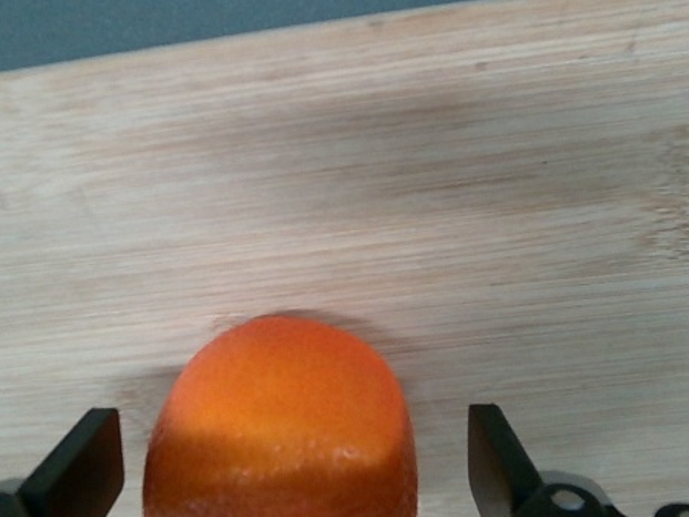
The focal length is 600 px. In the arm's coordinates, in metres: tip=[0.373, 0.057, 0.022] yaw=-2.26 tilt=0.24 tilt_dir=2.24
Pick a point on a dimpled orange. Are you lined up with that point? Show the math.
Dimpled orange: pixel (280, 448)
Going straight down, the gripper lands at: (297, 444)
Gap right in the picture: about 0.001 m
Gap up in the picture: about 0.025 m
Picture right, in the arm's axes = (cos(yaw), sin(yaw)) = (cos(-2.26), sin(-2.26)) = (-0.636, -0.772)
Picture up, in the arm's axes = (-sin(yaw), cos(yaw)) = (0.772, -0.636)
Move = gap right * picture right + gap up * picture up = 0.001 * (-0.636, -0.772) + 0.025 * (0.772, -0.636) = (0.019, -0.017) m
Goal = tip + move = (0.373, 0.057) + (0.019, -0.017) = (0.392, 0.040) m
Distance to move = sqrt(0.019^2 + (-0.017)^2) = 0.025 m
Lined up (within 0.02 m)? 0.025 >= 0.02, so no
